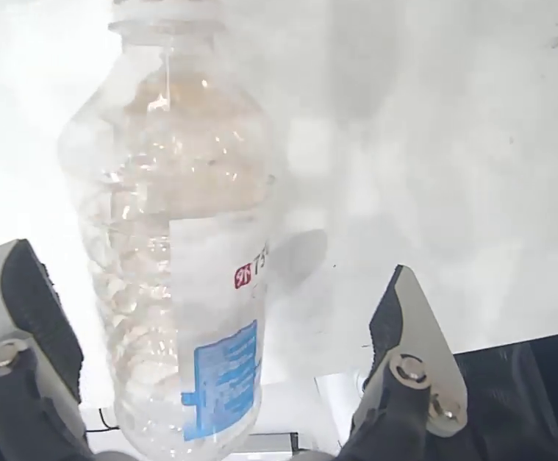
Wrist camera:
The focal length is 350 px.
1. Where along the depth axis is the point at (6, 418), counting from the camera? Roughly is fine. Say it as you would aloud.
Fifty-nine millimetres.
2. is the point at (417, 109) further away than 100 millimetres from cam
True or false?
True.
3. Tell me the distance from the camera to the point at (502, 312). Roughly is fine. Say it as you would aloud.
One hundred ninety-six millimetres.
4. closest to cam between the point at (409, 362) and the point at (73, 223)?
The point at (409, 362).
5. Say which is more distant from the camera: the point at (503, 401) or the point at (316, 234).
The point at (503, 401).
